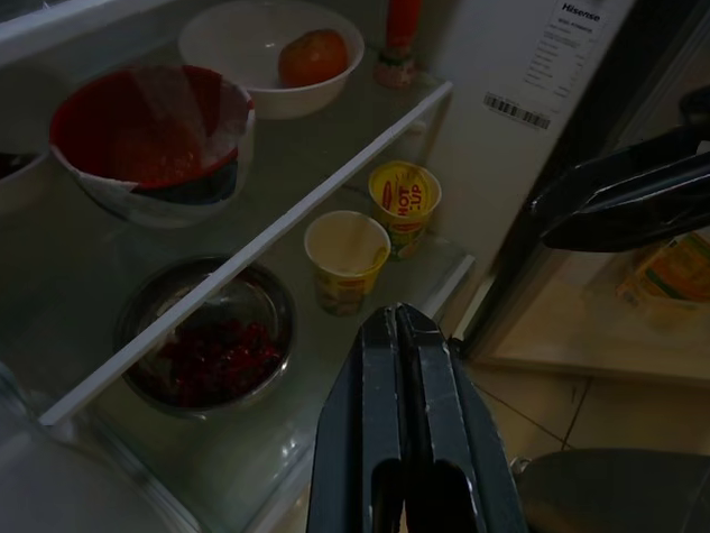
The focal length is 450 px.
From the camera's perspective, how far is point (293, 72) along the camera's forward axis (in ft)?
1.45

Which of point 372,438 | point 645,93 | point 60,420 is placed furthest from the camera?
point 645,93

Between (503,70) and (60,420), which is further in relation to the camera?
(503,70)

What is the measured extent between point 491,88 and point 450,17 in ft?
0.27

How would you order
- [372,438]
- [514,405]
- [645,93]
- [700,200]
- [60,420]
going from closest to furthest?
[372,438] < [700,200] < [60,420] < [645,93] < [514,405]

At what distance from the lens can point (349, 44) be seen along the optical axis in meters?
0.46

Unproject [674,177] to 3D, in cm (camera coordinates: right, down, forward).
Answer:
(10.8, -3.0, 14.9)

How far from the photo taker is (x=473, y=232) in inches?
25.13

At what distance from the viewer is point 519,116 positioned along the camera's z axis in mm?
477

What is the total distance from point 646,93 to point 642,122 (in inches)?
1.19

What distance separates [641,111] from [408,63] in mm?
238

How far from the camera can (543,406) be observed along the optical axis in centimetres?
91.5

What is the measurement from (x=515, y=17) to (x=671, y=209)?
332 millimetres

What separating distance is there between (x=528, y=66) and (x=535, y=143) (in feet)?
0.28

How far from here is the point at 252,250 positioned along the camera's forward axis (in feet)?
1.18

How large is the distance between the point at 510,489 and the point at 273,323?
0.51 m

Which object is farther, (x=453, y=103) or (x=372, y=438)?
(x=453, y=103)

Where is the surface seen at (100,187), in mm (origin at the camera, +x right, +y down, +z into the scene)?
(-184, -57, 321)

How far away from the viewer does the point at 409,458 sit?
69 mm

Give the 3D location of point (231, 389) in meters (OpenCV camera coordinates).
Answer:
(-0.140, 0.140, 0.509)

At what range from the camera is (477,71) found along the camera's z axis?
0.46 m

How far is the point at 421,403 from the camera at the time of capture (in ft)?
0.24

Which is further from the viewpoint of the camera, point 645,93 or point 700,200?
point 645,93
